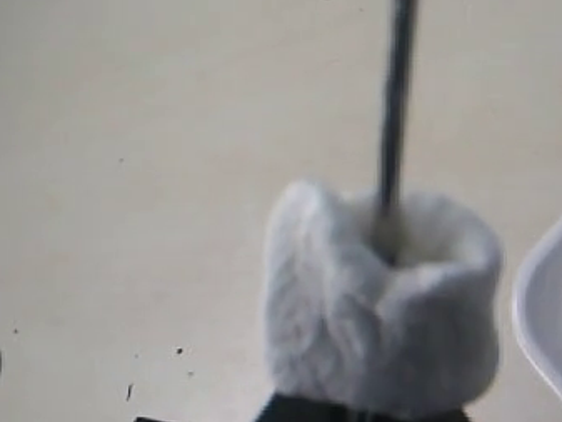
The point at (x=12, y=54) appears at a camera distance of 731 millimetres.
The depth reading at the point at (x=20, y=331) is 571 millimetres.
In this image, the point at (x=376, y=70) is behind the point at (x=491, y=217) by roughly 75 millimetres.
